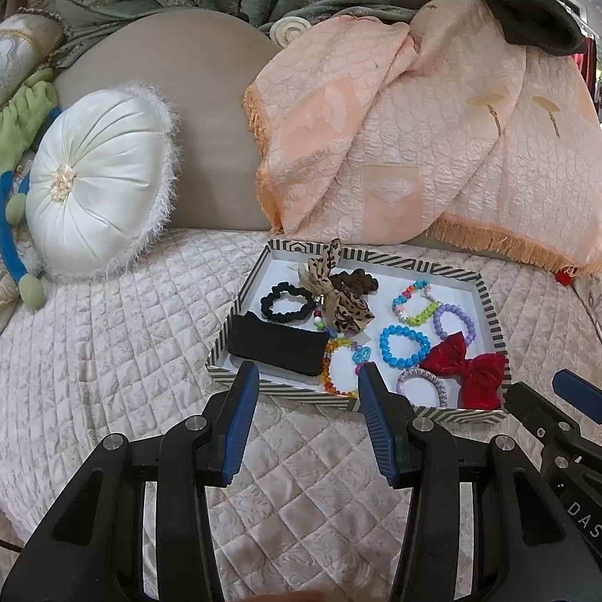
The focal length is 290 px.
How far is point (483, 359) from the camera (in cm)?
27.8
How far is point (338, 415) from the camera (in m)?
0.271
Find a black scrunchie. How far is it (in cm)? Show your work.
Pixel: (296, 291)
Endpoints: (260, 307), (313, 296)
Size in pixels = √((313 − 260)² + (307 − 296)²) = 54 px
Physical size ≈ 6.9 cm
Depth = focal length × physical size ÷ size in pixels = 290 × 6.9 ÷ 54 = 37.1 cm
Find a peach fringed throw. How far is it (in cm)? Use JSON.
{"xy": [389, 132], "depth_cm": 37.8}
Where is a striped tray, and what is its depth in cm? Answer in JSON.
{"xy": [461, 287], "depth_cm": 39.6}
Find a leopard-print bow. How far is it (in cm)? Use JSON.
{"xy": [350, 314], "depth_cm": 32.5}
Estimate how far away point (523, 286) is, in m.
0.415
